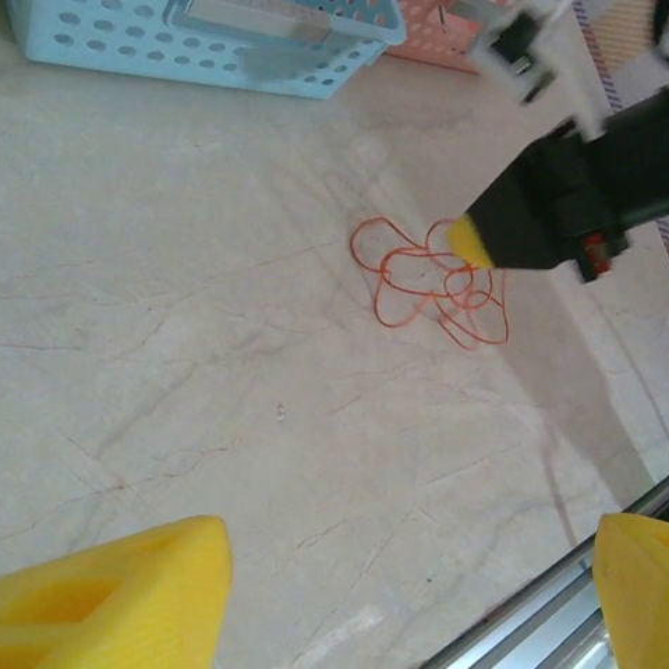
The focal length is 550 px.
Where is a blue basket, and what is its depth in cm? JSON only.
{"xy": [321, 41], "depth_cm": 31.0}
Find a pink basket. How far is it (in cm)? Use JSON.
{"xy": [438, 41], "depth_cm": 45.8}
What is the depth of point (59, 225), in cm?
26.5
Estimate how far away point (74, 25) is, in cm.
25.9
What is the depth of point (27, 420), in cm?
23.4
